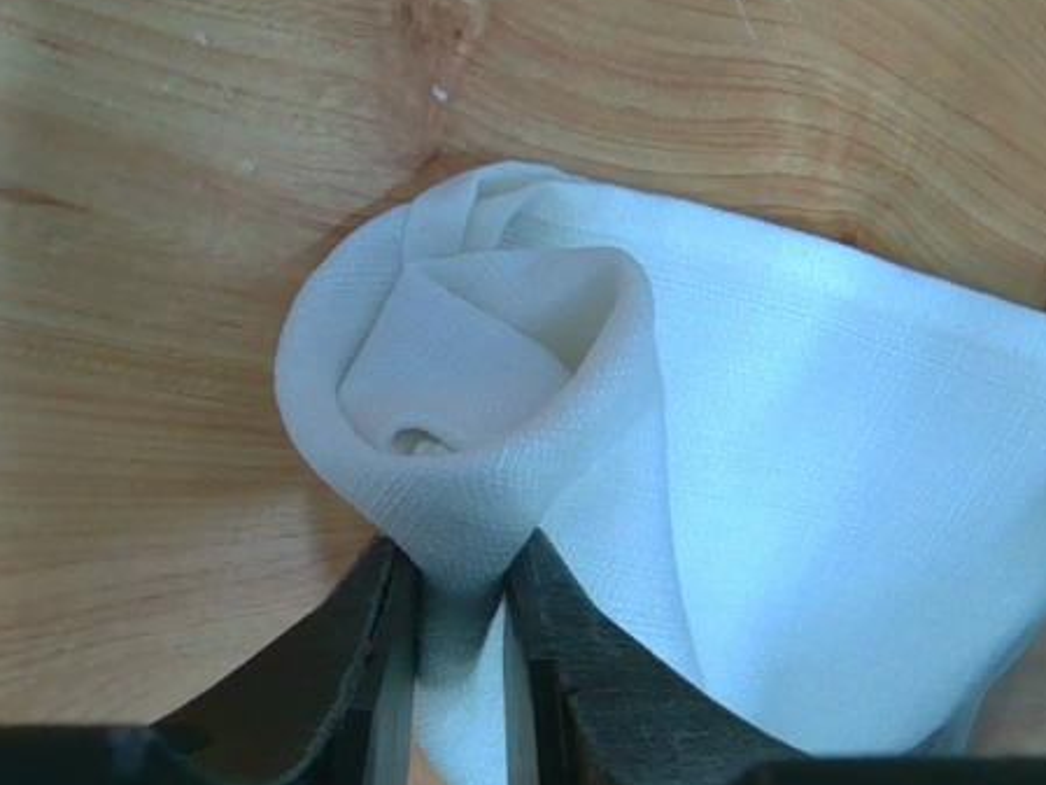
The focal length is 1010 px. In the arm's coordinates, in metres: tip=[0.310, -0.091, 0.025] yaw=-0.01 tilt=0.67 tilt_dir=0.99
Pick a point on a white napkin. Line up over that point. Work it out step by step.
White napkin: at (835, 457)
Going straight down, the gripper lands at: (460, 545)
Error right in the picture ~ 0.088 m
Error up in the picture ~ -0.005 m, ignoring height (the point only appears above the landing spot because of the viewpoint)
Picture right, in the arm's axes = (cos(yaw), sin(yaw)) = (cos(-0.01), sin(-0.01)) = (1.000, -0.010)
Picture up, in the arm's axes = (-sin(yaw), cos(yaw)) = (0.010, 1.000)
Move = error right * picture right + error up * picture up = 0.088 * (1.000, -0.010) + (-0.005) * (0.010, 1.000) = (0.088, -0.006) m
Target = tip + move = (0.310, -0.091) + (0.088, -0.006) = (0.398, -0.097) m
Distance to move = sqrt(0.088**2 + (-0.006)**2) = 0.088 m
Lined up before moving (within 0.02 m)? 0.088 >= 0.02, so no
